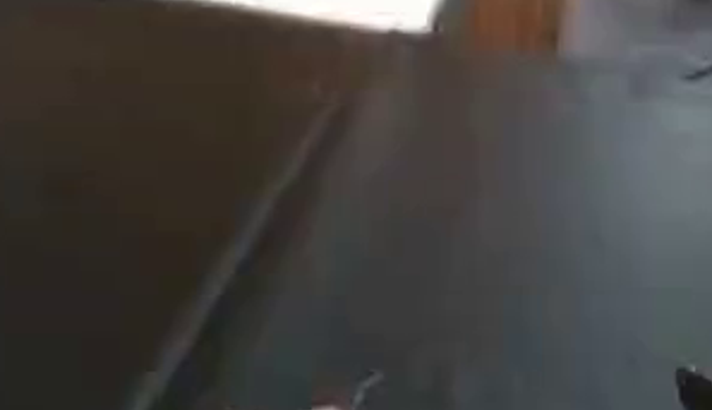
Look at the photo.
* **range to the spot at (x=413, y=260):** 389 mm
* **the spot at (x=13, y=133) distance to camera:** 475 mm
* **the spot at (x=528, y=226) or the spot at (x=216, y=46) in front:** the spot at (x=528, y=226)
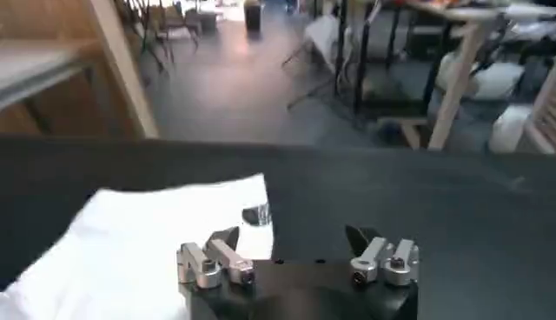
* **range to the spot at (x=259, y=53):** 3745 mm
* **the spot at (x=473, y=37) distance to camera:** 1181 mm
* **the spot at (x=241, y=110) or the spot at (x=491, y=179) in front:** the spot at (x=491, y=179)
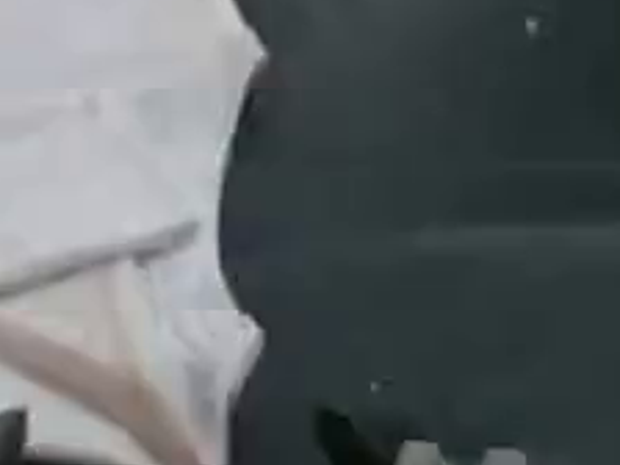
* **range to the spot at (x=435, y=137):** 377 mm
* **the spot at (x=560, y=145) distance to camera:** 381 mm
